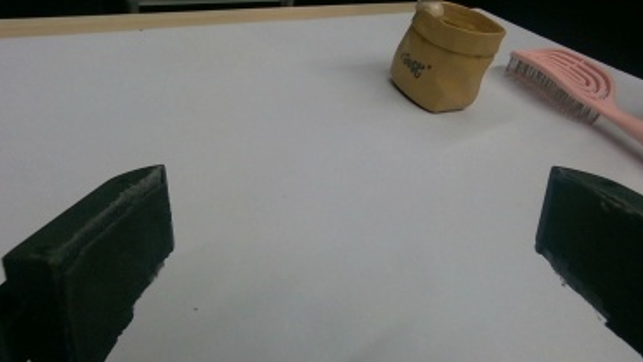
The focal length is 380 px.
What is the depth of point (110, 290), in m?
0.06
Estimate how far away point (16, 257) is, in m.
0.05
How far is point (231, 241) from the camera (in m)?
0.20
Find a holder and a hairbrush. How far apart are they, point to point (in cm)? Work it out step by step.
Holder: pixel (446, 56), depth ≈ 30.7 cm
Hairbrush: pixel (595, 103), depth ≈ 37.1 cm
Offset in the image plane ≈ 17.3 cm
Depth offset = 37.1 - 30.7 = 6.4 cm
Distance = √(offset in the image plane² + depth offset²) = √(17.3² + 6.4²) = 18.4 cm
